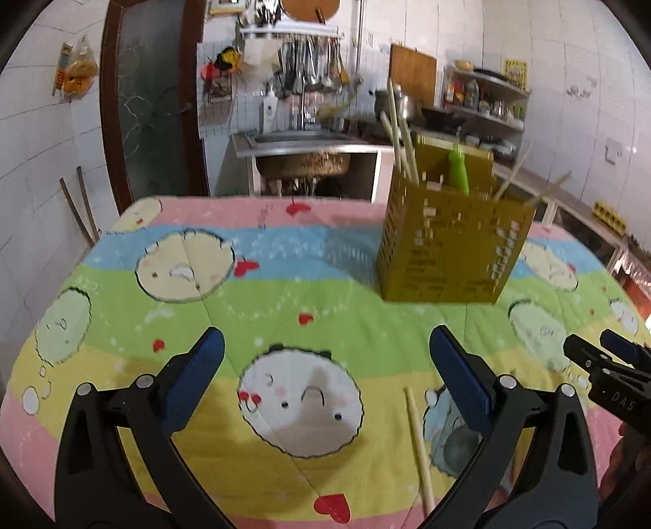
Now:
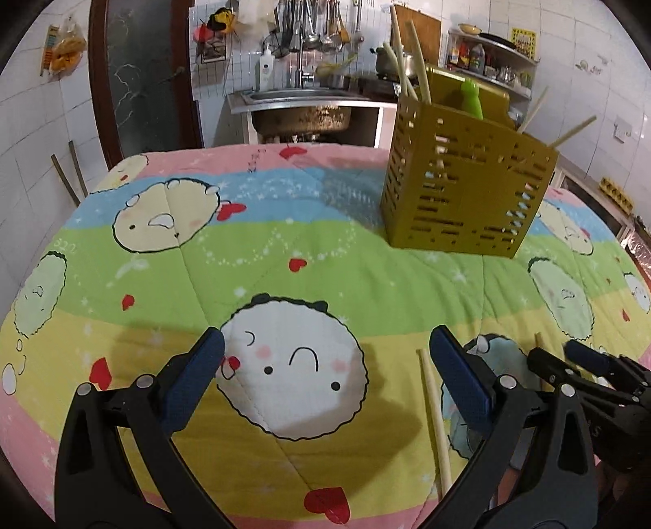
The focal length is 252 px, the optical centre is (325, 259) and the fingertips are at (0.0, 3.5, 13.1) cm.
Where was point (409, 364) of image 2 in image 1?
[397, 400]
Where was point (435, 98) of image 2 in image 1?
[425, 168]
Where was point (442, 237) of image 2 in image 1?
[429, 292]
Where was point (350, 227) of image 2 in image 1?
[349, 285]
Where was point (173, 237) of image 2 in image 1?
[194, 288]
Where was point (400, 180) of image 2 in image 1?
[393, 247]
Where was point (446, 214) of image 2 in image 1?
[432, 272]
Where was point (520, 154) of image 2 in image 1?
[498, 218]
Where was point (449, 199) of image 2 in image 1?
[435, 260]
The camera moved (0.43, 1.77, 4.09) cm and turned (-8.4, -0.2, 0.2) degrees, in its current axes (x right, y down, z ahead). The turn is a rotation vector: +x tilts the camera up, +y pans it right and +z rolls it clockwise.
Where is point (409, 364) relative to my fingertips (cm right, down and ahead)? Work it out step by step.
Same point in image 1: (397, 400)
Lens distortion: too large to triangulate
Estimated depth ≈ 14.2 cm
Right of the camera ≈ 5.3 cm
Down from the camera ≈ 6.6 cm
Offset = (right, down, depth) − fingertips = (5.3, 6.6, 14.2) − (0.0, 3.5, 13.1) = (5.3, 3.1, 1.1) cm
Between the fingers? no
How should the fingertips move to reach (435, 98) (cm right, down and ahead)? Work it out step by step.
Same point in image 1: (425, 168)
Lens distortion: too large to triangulate
Estimated depth ≈ 18.8 cm
Right of the camera ≈ 10.6 cm
Down from the camera ≈ -15.4 cm
Offset = (right, down, depth) − fingertips = (10.6, -15.4, 18.8) − (0.0, 3.5, 13.1) = (10.6, -18.9, 5.7) cm
Between the fingers? no
